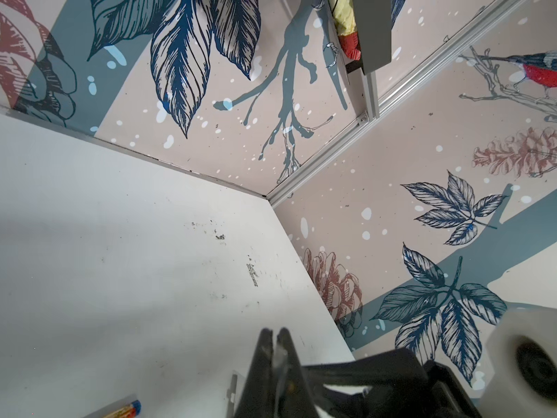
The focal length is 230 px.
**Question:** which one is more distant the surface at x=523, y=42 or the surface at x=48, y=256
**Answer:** the surface at x=523, y=42

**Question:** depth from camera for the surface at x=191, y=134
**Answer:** ~18.2 in

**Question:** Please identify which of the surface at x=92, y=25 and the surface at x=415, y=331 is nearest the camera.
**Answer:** the surface at x=92, y=25

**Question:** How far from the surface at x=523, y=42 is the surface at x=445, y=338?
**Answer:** ~28.4 in

